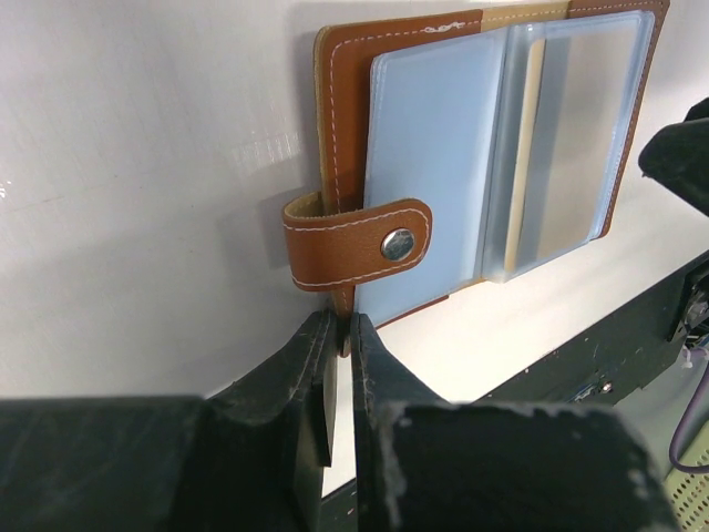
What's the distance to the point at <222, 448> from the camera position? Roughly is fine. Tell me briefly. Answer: 0.04 m, roughly.
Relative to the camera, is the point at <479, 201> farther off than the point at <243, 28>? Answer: yes
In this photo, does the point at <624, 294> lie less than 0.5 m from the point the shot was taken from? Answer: yes
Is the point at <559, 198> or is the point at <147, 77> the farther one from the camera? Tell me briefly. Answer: Looks like the point at <559, 198>.
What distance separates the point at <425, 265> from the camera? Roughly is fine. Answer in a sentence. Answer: Its depth is about 0.15 m.
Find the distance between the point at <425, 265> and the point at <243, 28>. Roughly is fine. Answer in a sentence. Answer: It's about 0.09 m.
